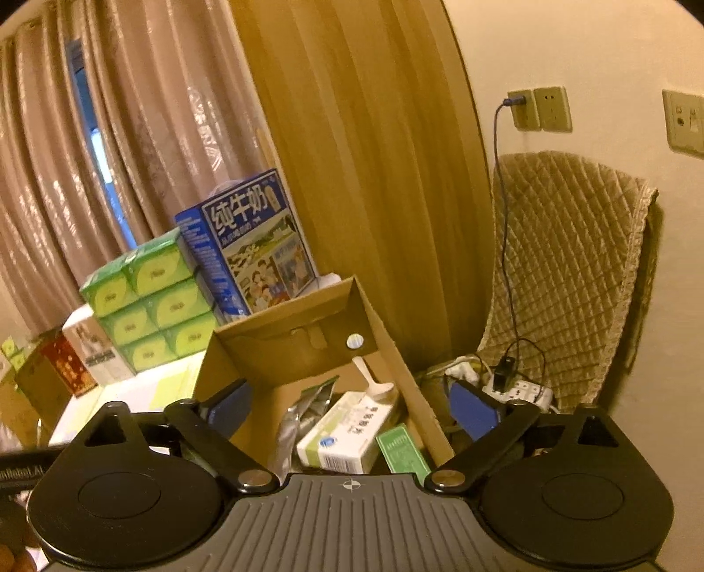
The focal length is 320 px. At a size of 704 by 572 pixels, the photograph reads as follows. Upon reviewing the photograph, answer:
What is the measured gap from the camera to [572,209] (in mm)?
475

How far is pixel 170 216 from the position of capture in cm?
137.1

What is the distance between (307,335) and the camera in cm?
45.2

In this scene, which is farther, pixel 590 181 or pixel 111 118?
pixel 111 118

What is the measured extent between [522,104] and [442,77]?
0.215 m

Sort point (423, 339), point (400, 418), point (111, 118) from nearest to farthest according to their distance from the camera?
point (400, 418), point (423, 339), point (111, 118)

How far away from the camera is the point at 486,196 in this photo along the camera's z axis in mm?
797

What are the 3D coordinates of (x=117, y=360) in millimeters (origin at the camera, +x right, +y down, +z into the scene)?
(-530, 128, 611)

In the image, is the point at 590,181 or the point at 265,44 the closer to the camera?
the point at 590,181

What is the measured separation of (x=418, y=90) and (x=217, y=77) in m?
1.071

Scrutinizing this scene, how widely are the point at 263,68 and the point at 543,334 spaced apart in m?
0.833

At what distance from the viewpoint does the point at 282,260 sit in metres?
0.687

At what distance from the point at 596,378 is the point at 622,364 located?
0.096m

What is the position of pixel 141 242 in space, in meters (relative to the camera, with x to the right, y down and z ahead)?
(-0.991, -0.294, 1.330)

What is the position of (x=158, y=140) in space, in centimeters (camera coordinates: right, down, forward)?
(-88.2, -75.3, 120.0)

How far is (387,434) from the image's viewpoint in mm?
293

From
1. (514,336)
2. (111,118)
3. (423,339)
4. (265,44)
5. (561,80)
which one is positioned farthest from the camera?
(111,118)

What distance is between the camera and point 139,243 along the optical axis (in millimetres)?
1331

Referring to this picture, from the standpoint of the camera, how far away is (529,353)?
0.682m

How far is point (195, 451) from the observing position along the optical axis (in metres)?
0.065

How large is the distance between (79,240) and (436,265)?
1.671 meters

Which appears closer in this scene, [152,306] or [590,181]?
[590,181]
